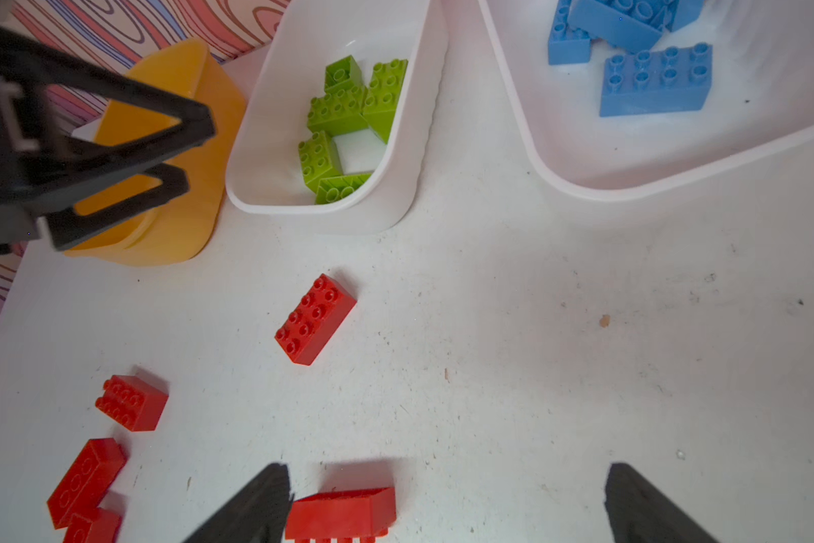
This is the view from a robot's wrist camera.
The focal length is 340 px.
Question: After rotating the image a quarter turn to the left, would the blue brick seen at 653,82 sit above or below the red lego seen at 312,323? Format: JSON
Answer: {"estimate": "above"}

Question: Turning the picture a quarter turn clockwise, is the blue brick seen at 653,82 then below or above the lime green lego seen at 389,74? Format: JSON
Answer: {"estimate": "below"}

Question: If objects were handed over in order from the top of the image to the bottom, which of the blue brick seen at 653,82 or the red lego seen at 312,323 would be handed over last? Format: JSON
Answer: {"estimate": "the red lego"}

